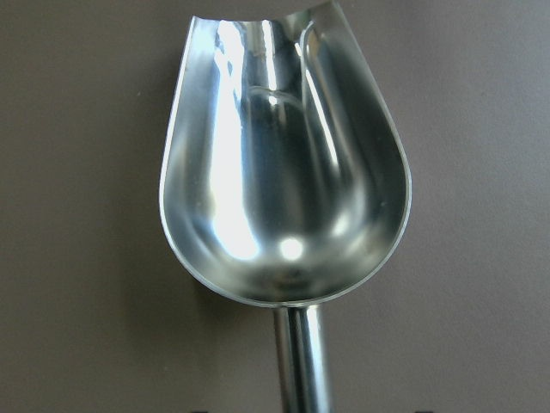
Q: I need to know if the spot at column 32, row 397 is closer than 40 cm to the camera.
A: Yes
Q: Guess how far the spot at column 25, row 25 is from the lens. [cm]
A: 21.5
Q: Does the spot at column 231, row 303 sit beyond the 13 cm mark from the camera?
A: Yes
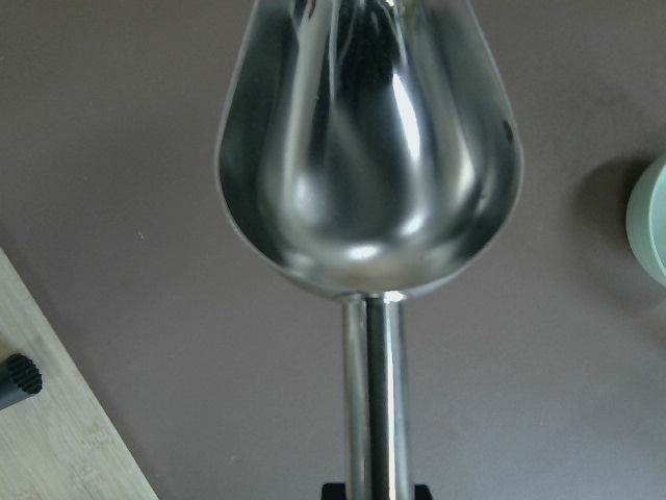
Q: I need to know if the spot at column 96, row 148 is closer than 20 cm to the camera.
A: No
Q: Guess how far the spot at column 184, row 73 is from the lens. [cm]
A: 37.1
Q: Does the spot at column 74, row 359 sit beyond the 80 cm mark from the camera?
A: No
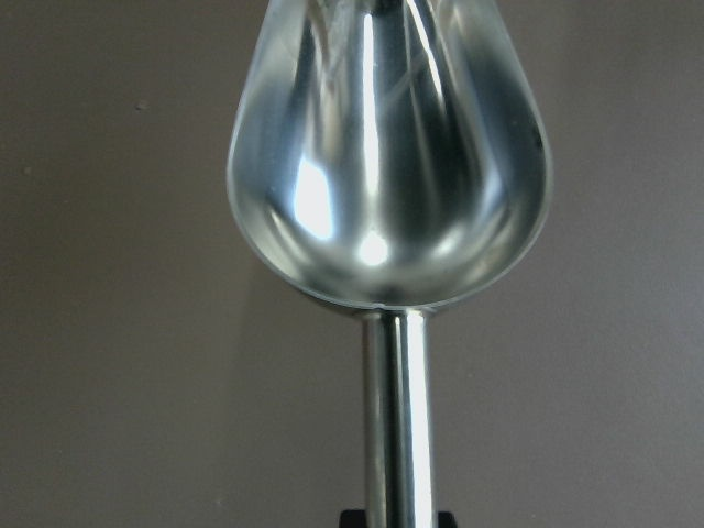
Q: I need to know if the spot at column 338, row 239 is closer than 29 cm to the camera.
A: Yes
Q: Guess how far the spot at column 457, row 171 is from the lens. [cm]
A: 14.8
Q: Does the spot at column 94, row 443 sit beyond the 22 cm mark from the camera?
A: Yes
